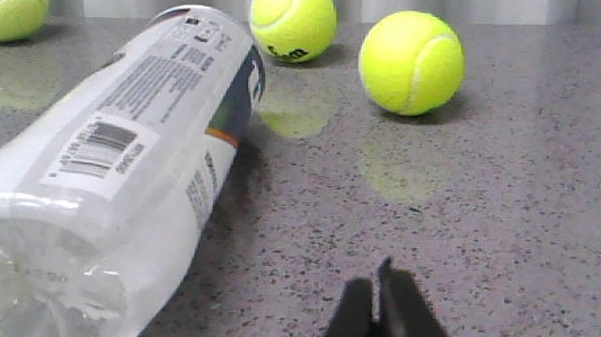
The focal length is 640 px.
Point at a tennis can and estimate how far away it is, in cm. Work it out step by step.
Location: (110, 182)
Opposite edges: (33, 122), (194, 254)
Apparent size = √((194 - 33)² + (254 - 122)²) = 208 px
True size ≈ 7.1 cm
Distance from the camera = focal length · true size / apparent size = 640 · 7.1 / 208 = 21.8 cm
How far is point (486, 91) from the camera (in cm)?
46.3
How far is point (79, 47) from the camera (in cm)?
53.3
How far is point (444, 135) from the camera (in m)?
0.391
